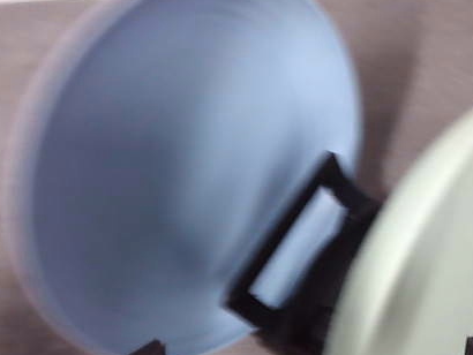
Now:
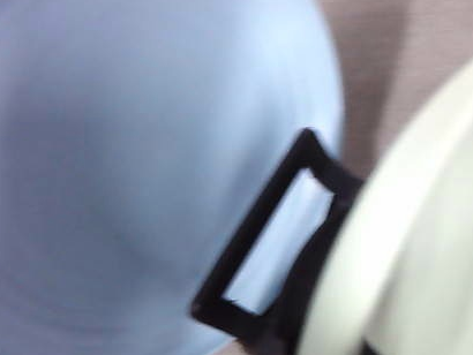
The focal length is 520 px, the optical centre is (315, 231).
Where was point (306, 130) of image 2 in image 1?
[327, 154]
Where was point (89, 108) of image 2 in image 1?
[155, 126]
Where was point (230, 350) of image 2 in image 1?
[246, 342]
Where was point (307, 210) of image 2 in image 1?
[322, 221]
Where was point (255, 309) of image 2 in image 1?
[274, 304]
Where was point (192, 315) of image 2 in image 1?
[223, 304]
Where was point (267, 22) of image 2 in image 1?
[300, 62]
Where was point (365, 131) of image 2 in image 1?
[375, 157]
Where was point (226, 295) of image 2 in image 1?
[252, 290]
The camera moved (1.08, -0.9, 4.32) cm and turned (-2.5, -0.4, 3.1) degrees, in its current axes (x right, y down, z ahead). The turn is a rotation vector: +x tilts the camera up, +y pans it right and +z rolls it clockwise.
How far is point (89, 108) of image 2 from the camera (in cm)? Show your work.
Same point in image 1: (155, 126)
Lens distortion: small
With the camera's turn undone = (155, 126) rotated by (2.5, 0.4, -3.1) degrees = (151, 111)
Disparity in x = 151 - 89 = 62 px
Pixels from centre = 151 - 315 = -164 px
Depth = (focal length * move right - pixels from centre * move ahead) / disparity = (520 * 1.08 - (-164) * 4.32) / 62 = (561.6 - (-708.48)) / 62 = 1270.08 / 62 = 20.5 cm
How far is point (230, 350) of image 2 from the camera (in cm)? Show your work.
Same point in image 1: (246, 342)
Lens distortion: small
With the camera's turn undone = (246, 342) rotated by (2.5, 0.4, -3.1) degrees = (256, 322)
Disparity in y = 322 - 350 = -28 px
Pixels from centre = 322 - 231 = 91 px
Depth = (focal length * move down - pixels from centre * move ahead) / disparity = (520 * (-0.9) - 91 * 4.32) / (-28) = (-468 - 393.12) / (-28) = -861.12 / (-28) = 30.8 cm
